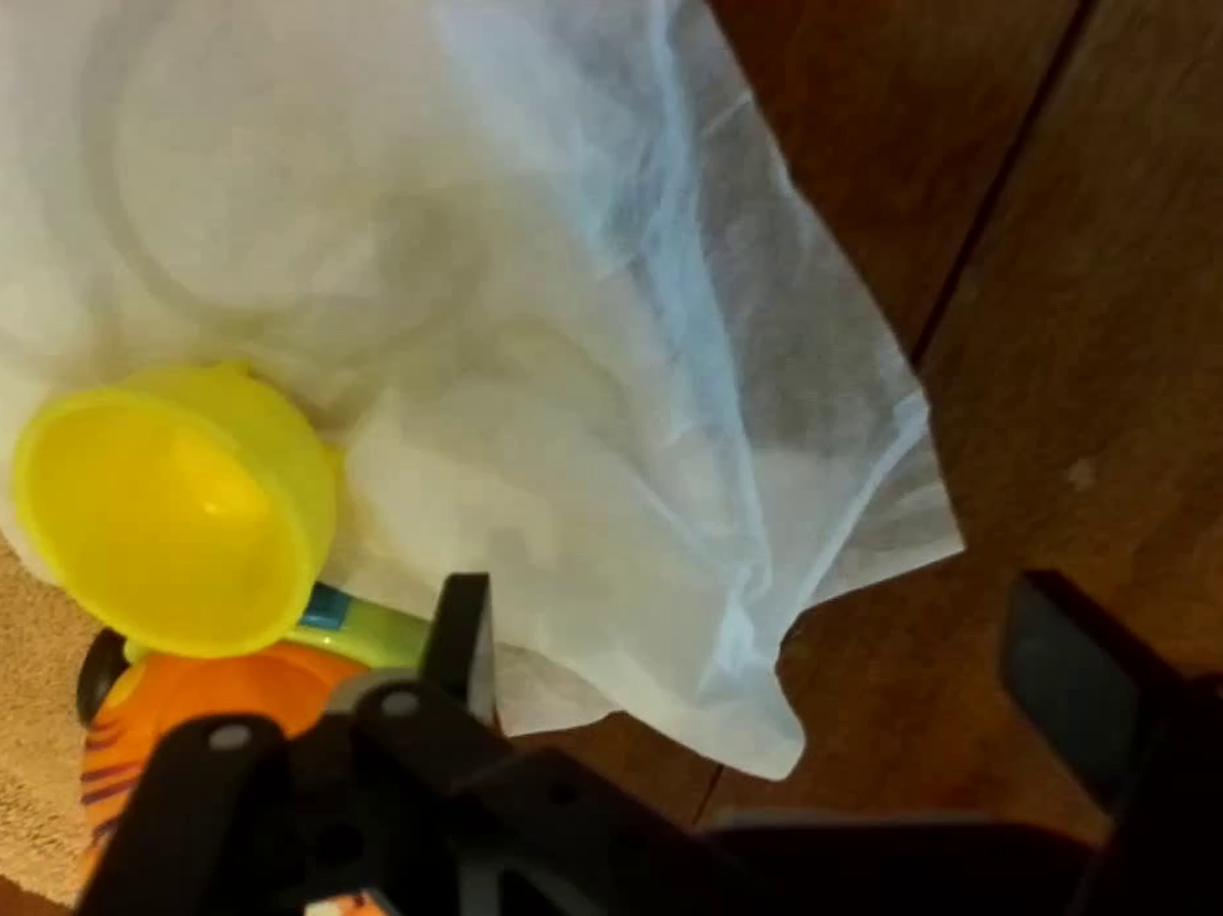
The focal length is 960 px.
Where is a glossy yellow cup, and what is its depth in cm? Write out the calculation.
Pixel: (174, 516)
Edges: (16, 511), (337, 511)
Span in the image = 337 - 16 = 321 px
Physical span ≈ 6.2 cm
Depth = focal length * physical span / span in the image = 960 * 6.2 / 321 = 18.5 cm
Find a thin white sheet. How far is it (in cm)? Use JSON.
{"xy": [488, 341], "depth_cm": 17.9}
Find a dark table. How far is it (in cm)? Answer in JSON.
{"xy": [1207, 392], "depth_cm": 18.2}
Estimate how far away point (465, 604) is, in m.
0.142
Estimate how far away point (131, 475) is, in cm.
18.9
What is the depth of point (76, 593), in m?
0.193
